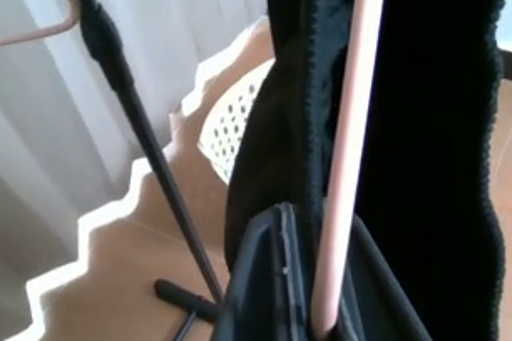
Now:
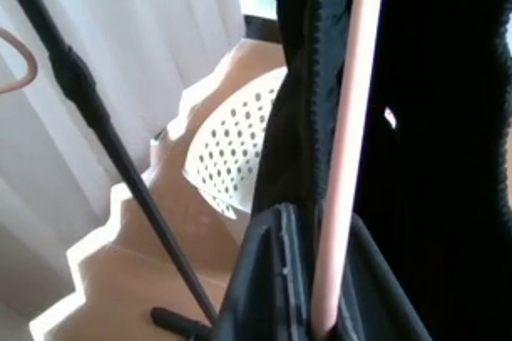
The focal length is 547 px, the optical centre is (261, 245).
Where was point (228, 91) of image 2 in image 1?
[246, 66]
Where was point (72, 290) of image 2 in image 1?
[76, 256]
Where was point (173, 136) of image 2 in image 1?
[187, 109]
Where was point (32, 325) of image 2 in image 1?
[29, 285]
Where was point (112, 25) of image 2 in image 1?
out of view
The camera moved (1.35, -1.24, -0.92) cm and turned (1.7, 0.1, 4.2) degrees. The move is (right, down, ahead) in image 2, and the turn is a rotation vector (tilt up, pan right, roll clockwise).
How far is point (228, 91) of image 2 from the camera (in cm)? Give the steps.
In image 1: (246, 66)
Lens distortion: small
Corrected for the turn = (246, 66) rotated by (-1.7, -0.1, -4.2) degrees = (233, 85)
Disparity in y = 85 - 91 = -6 px, too small to triangulate
Depth by eye ≈ 153.2 cm
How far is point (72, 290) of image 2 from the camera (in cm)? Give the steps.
In image 1: (76, 256)
Lens distortion: small
Corrected for the turn = (76, 256) rotated by (-1.7, -0.1, -4.2) degrees = (77, 286)
Disparity in x = 77 - 72 = 5 px, too small to triangulate
Depth by eye ≈ 132.0 cm
